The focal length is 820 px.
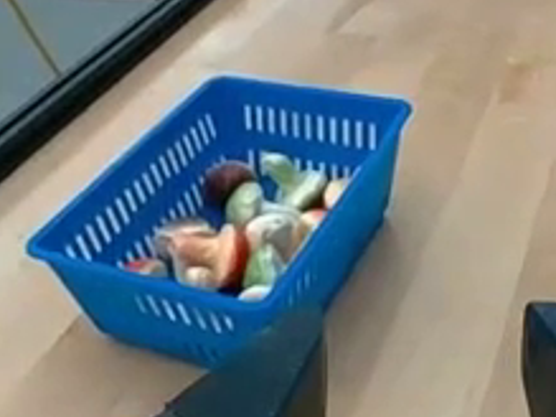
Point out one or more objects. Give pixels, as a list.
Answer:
- blue perforated basket (222, 219)

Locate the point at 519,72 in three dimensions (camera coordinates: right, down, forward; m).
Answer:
(0.155, -0.087, 0.515)

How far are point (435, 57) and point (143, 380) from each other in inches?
12.14

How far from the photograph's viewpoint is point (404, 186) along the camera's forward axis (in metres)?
0.432

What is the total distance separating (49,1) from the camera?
295.9 centimetres

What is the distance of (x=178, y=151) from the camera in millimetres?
412

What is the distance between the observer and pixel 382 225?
40.8 centimetres

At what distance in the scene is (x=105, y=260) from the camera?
0.372 m

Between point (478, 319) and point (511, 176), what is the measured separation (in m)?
0.108

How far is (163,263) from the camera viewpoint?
38.8 cm

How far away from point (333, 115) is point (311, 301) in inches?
4.33

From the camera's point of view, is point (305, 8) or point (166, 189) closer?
point (166, 189)

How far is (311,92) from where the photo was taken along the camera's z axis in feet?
1.345

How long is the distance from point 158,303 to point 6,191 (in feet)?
0.659

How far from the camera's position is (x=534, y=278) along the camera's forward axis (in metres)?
0.362

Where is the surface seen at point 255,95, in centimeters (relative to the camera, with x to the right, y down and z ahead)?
(-1.1, -5.8, 42.6)
